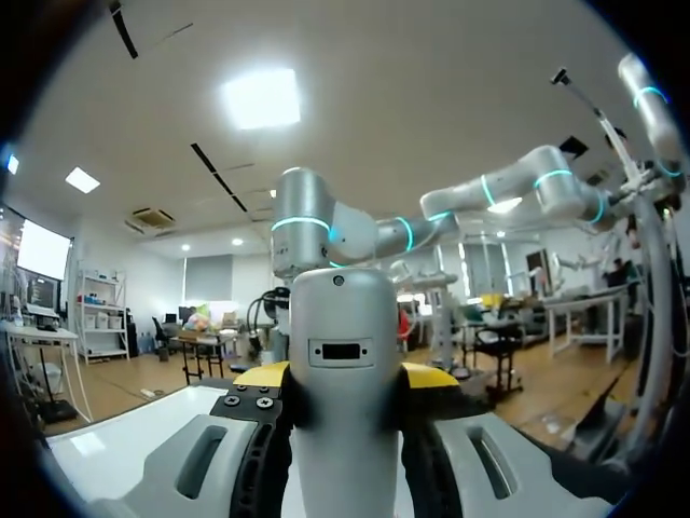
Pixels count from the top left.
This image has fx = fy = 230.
Measured from the camera, point (x=418, y=259) is 4.79 metres away.
In this image, the depth of point (x=307, y=189) is roughly 0.37 metres.
Seen from the camera, point (x=525, y=256) lies at a depth of 4.25 metres.
Of the probe at (x=345, y=357) and point (x=248, y=90), the camera is farther from point (x=248, y=90).
Relative to the camera, point (x=159, y=259) is deeper than point (x=284, y=223) by 3.69 metres.
